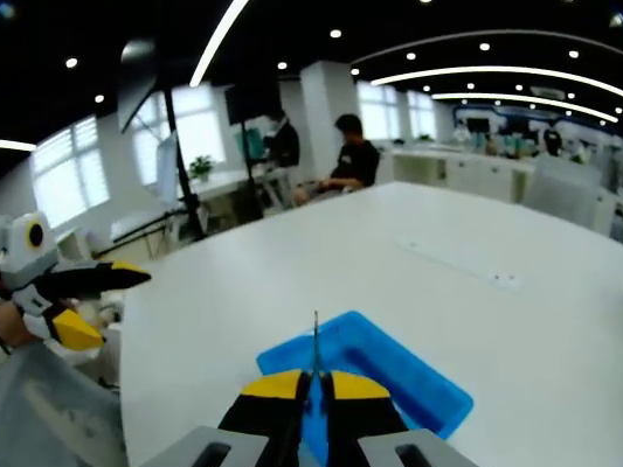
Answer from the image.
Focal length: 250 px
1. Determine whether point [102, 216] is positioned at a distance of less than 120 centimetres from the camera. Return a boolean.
false
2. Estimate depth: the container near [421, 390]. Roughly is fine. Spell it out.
eighteen centimetres
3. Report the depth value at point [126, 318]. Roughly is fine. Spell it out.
thirty-seven centimetres
